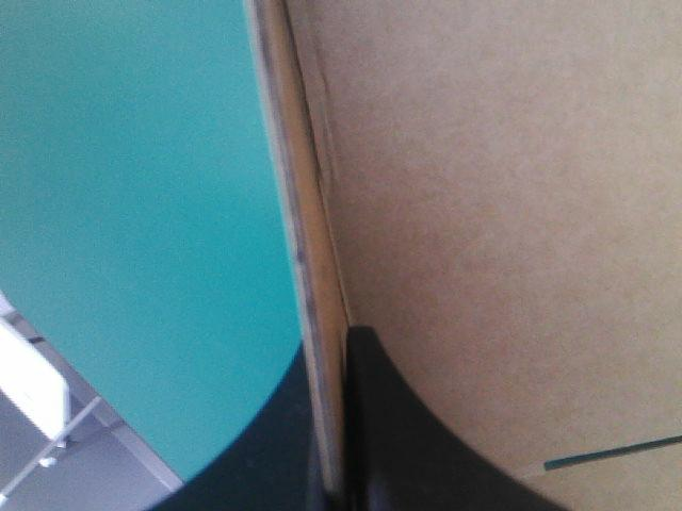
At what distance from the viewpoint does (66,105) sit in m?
0.388

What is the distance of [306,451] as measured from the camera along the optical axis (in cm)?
7.2

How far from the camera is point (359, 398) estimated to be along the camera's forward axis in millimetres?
88

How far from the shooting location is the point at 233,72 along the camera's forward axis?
0.293 m

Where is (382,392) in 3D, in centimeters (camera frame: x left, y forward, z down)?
(-0.7, 8.8, 2.7)

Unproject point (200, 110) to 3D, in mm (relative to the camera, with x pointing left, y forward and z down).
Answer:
(81, 317, -72)

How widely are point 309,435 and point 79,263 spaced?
0.440m

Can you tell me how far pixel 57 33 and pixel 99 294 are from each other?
21.2cm

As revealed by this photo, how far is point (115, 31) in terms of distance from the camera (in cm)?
33.2

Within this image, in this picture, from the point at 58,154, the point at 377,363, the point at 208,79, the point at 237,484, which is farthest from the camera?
the point at 58,154

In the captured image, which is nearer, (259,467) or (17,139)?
(259,467)

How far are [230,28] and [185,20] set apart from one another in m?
0.033

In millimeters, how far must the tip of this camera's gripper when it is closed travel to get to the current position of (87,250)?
385

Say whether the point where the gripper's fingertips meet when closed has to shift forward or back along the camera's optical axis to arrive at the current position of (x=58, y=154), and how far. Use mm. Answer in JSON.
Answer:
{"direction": "forward", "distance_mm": 297}

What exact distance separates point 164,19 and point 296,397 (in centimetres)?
28.2

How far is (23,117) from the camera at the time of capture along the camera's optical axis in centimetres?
42.6

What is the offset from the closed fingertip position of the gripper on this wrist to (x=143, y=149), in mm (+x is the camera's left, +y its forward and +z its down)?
(133, 239, -86)

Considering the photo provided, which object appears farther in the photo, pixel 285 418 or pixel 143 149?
pixel 143 149

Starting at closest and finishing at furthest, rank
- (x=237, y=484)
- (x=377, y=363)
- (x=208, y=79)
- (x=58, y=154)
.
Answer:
(x=237, y=484), (x=377, y=363), (x=208, y=79), (x=58, y=154)

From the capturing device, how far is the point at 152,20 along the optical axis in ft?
1.023

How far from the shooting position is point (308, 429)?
0.077 meters

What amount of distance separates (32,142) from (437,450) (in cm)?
45.5

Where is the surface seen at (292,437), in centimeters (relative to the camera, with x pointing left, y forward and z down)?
(0.6, 7.5, 3.0)

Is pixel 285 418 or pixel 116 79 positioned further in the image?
pixel 116 79

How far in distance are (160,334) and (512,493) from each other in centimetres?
40.6

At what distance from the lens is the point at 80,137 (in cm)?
39.3
